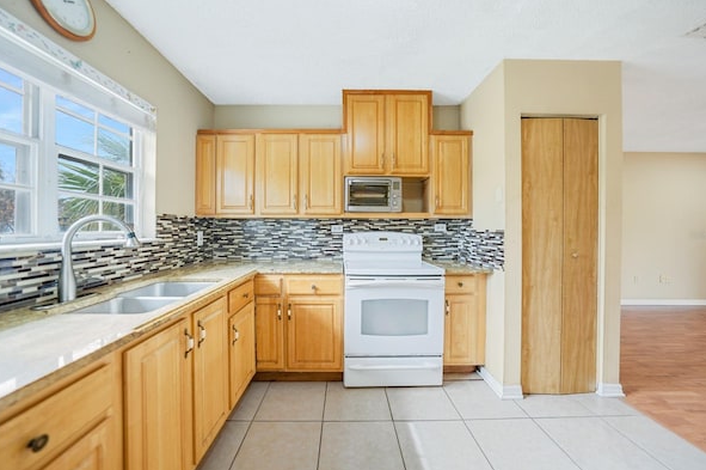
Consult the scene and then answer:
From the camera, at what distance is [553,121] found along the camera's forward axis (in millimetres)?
2267

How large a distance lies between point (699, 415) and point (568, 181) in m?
1.71

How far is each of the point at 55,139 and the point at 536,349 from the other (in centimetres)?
314

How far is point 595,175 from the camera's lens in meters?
2.27

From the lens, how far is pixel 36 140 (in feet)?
4.61

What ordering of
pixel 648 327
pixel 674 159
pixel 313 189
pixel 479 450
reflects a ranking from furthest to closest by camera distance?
1. pixel 674 159
2. pixel 648 327
3. pixel 313 189
4. pixel 479 450

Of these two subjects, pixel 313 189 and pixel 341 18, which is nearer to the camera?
pixel 341 18

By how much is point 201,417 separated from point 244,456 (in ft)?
1.19

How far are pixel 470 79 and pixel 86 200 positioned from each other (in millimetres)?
2758

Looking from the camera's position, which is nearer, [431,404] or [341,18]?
[341,18]

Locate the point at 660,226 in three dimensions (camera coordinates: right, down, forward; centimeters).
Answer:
(463, -13, 480)

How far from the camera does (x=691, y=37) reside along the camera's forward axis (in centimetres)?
197

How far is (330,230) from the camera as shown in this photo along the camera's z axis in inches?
121

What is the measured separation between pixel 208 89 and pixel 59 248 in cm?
185

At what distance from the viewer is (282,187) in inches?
110

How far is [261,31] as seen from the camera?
189 centimetres

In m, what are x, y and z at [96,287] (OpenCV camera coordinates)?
(-1.36, 0.28, 1.65)

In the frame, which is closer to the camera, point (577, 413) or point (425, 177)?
point (577, 413)

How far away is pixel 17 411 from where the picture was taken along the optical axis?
2.12ft

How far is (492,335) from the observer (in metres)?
2.43

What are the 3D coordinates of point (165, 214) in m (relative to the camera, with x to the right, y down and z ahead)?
(-1.38, -0.15, 2.30)

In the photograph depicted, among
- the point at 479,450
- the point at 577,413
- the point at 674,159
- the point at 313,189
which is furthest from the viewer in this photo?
the point at 674,159

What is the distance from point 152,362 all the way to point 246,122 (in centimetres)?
250
